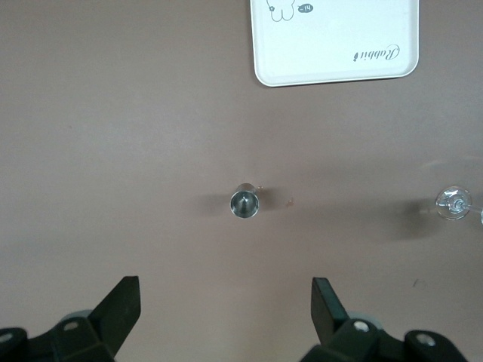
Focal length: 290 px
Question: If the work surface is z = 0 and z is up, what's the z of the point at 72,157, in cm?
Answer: 0.0 cm.

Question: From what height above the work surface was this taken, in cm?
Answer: 58.8 cm.

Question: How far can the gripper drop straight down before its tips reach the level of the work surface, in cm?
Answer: 43.3 cm.

